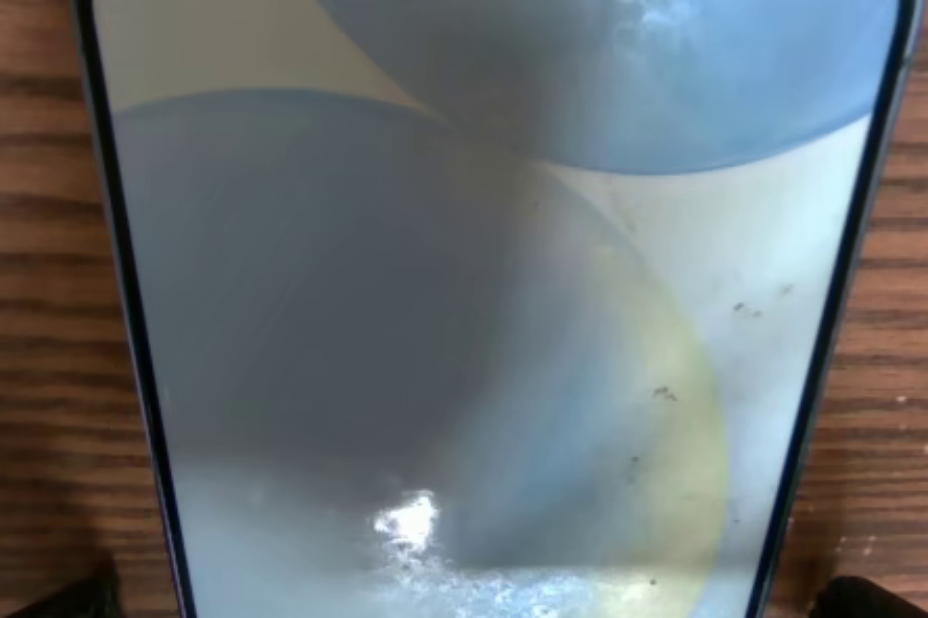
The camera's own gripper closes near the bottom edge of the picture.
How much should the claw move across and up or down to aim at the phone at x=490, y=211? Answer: 0.2 inches to the right, 2.2 inches up.
